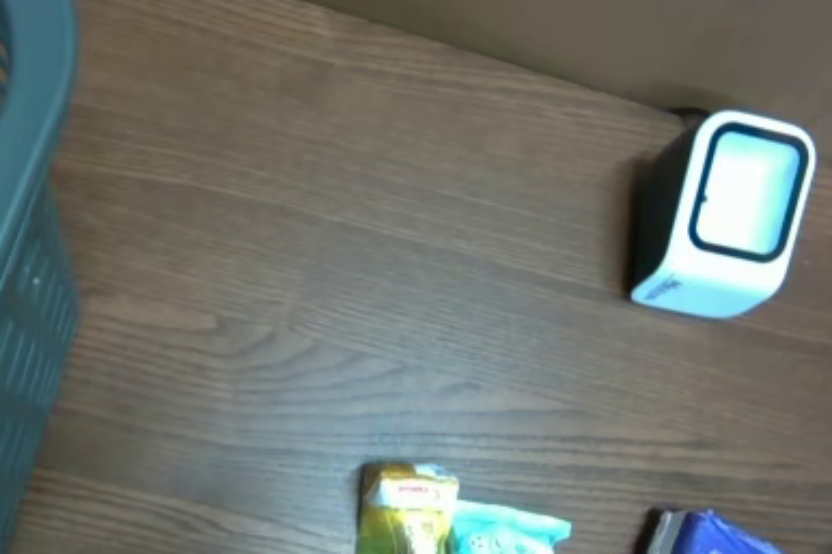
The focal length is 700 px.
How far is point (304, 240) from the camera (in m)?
0.491
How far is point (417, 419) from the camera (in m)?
0.482
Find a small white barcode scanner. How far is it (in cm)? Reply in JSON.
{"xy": [725, 192], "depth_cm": 46.3}
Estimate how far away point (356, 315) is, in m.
0.487
